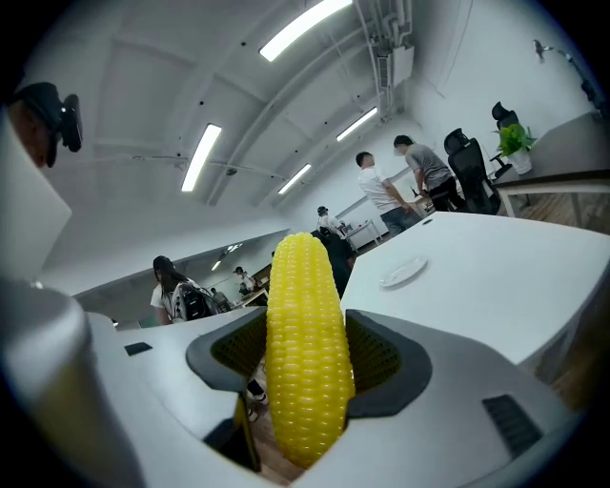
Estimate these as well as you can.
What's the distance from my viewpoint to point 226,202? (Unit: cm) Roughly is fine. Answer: 412 centimeters
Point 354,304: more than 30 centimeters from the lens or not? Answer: Yes
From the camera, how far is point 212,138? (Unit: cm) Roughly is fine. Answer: 150 centimeters
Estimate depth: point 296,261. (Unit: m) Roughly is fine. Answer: 0.10 meters
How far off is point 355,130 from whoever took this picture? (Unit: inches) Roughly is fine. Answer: 139 inches
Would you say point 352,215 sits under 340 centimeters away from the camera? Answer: No
